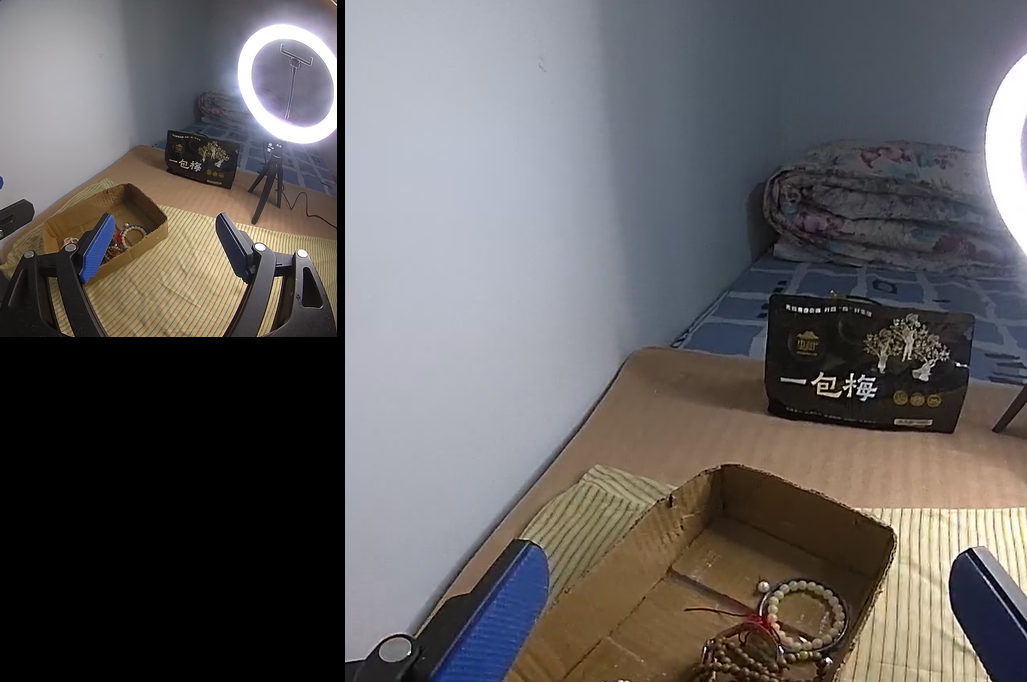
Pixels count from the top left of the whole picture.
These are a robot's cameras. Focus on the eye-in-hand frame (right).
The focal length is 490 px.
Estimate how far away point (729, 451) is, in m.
0.530
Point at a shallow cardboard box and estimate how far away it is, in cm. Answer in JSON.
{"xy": [805, 519], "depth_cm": 38.8}
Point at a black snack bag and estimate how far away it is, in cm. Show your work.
Pixel: (866, 369)
Edges: (764, 351), (971, 374)
Size in the image = √((971 − 764)² + (374 − 351)²) = 208 px
Actual size ≈ 23.7 cm
Depth = focal length × actual size / size in the image = 490 × 23.7 / 208 = 55.8 cm
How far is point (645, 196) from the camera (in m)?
0.657
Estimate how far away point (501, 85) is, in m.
0.345
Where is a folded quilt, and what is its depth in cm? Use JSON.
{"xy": [885, 201], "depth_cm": 107.4}
